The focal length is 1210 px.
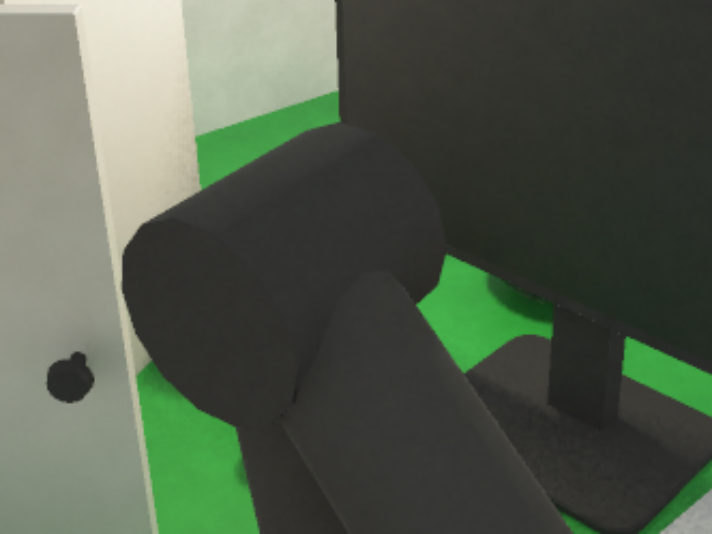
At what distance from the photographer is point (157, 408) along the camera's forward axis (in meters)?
1.064

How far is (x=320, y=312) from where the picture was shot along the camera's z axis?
1.163ft

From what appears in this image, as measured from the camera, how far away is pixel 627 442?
0.989 meters

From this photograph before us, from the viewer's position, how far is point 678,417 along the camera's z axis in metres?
1.014

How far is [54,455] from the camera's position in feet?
2.614

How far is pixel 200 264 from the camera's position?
356 millimetres

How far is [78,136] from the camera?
2.202ft
